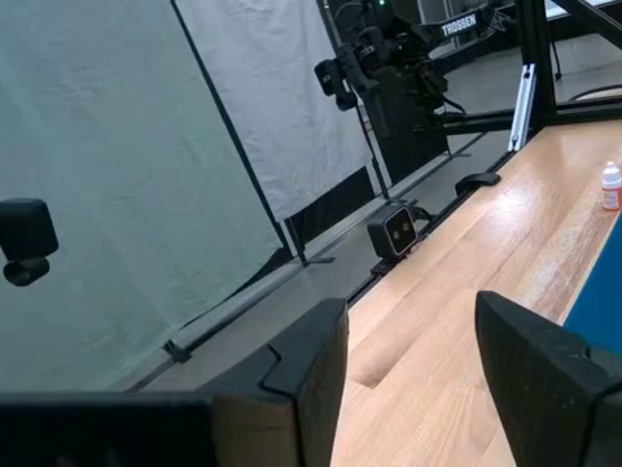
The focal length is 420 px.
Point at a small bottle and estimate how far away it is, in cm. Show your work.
Pixel: (610, 180)
Opposite edges: (612, 162), (612, 209)
Apparent size = 209 - 162 = 47 px
Actual size ≈ 4.8 cm
Depth = focal length · actual size / apparent size = 420 · 4.8 / 47 = 42.9 cm
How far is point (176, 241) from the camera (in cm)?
157.9
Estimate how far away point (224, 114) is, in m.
1.67
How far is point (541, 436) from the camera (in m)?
0.07
